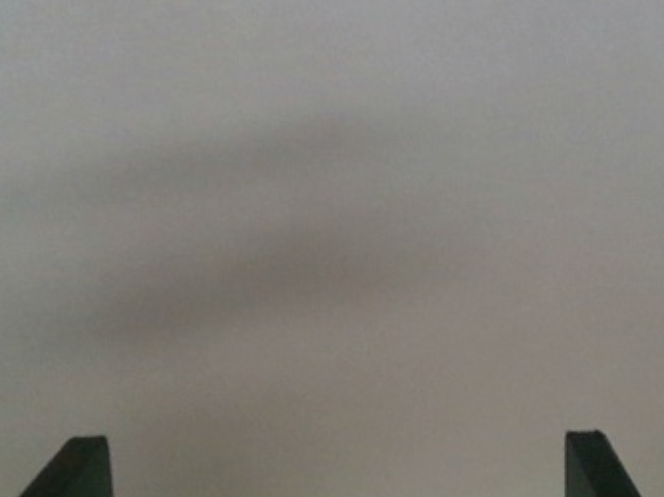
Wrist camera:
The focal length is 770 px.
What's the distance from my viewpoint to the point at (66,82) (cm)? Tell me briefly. Roughly 56.5 cm.
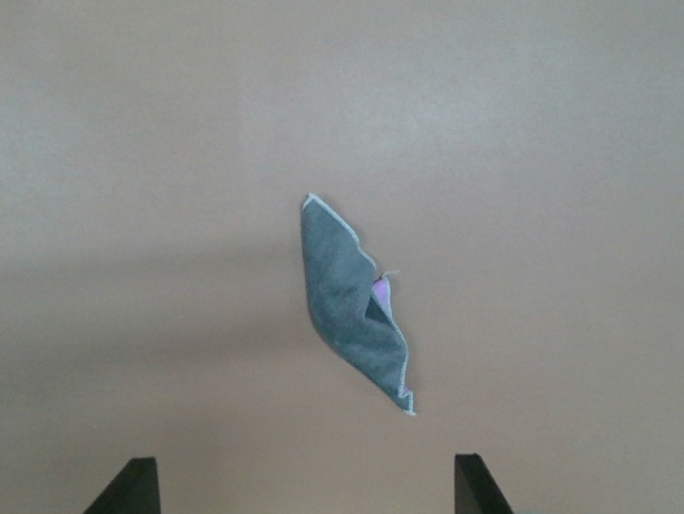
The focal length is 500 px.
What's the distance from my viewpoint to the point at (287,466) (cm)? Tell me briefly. Roughly 66.8 cm.
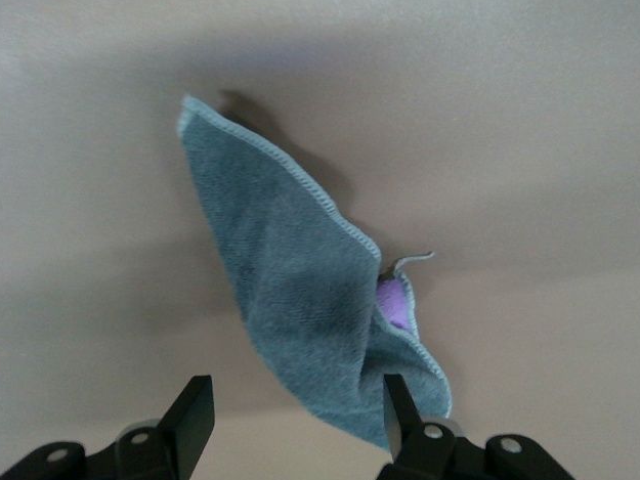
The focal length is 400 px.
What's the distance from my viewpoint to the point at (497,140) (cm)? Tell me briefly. Roughly 18.5 cm.
